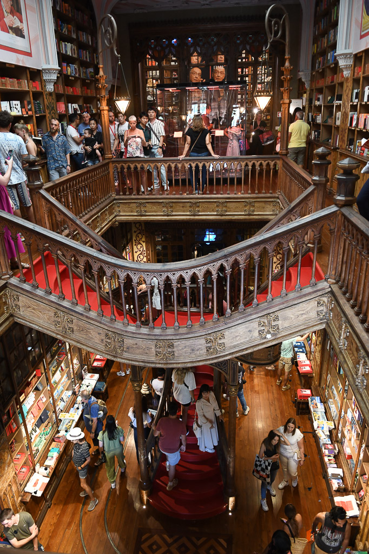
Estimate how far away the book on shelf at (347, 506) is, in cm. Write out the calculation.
Edges: (334, 505), (357, 505)
True size: about 26.6 cm
Size in pixels = 357 - 334 = 23 px
Focal length: about 440 px
Depth = focal length * true size / size in pixels = 440 * 26.6 / 23 = 508.9 cm
